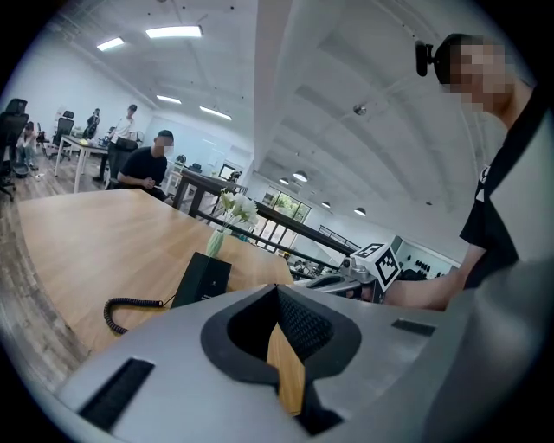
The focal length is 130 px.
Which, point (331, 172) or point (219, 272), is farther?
point (331, 172)

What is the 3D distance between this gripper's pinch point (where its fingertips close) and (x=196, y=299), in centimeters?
28.3

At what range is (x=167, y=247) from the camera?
412 mm

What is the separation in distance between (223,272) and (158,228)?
41.6 centimetres

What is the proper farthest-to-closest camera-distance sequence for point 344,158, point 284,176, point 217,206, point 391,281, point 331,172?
1. point 284,176
2. point 331,172
3. point 344,158
4. point 217,206
5. point 391,281

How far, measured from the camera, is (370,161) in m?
3.194

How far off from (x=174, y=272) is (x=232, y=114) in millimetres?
4889

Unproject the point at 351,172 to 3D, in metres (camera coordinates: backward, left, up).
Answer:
(-4.079, -2.659, 1.738)

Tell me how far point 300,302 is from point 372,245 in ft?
0.828

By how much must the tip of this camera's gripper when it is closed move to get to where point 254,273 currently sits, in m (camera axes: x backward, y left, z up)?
(-0.458, 0.105, -0.184)

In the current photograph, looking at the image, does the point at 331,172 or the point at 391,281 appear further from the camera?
the point at 331,172

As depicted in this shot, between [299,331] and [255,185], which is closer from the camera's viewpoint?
[299,331]

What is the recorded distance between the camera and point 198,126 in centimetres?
379.5

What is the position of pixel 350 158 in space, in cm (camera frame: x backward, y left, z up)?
(-355.6, -231.4, 198.3)

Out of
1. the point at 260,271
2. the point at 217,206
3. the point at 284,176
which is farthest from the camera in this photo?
the point at 284,176

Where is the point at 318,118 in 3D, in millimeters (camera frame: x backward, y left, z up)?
(-2777, -1076, 2658)

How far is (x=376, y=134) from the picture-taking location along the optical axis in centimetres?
231.8

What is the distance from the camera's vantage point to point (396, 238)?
435.1cm

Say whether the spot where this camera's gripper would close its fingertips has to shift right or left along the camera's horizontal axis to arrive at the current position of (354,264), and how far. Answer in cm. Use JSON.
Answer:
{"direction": "right", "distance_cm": 15.1}

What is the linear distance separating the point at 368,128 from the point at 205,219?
374.6 centimetres

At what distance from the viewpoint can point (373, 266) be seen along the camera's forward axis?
0.614ft

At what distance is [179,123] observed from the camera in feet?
11.539

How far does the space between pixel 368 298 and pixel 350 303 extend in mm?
189

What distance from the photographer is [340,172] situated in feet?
14.438

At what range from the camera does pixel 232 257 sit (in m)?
0.603

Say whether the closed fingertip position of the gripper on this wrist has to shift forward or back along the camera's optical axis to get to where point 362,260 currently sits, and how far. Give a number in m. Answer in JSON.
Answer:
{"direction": "forward", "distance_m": 0.107}

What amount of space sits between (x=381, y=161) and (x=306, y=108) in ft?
8.267
